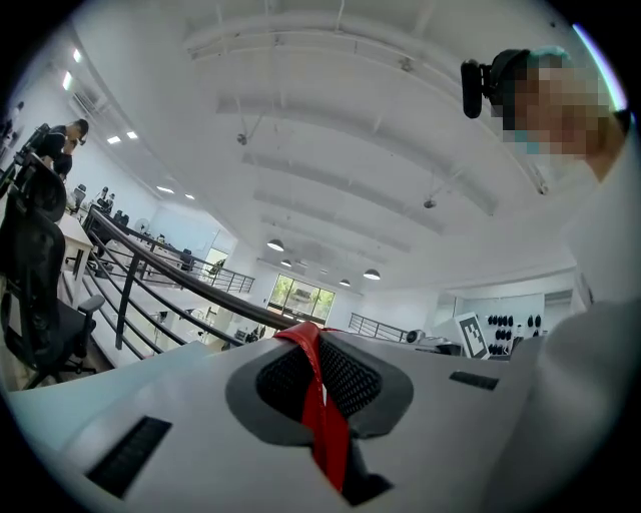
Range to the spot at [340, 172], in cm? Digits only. 317.5
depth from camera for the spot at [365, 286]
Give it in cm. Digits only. 850.3
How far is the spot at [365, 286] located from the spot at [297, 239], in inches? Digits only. 183.2
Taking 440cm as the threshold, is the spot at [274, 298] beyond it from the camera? Yes
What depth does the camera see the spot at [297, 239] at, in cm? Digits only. 715.3
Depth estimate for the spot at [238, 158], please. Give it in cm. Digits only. 330.4
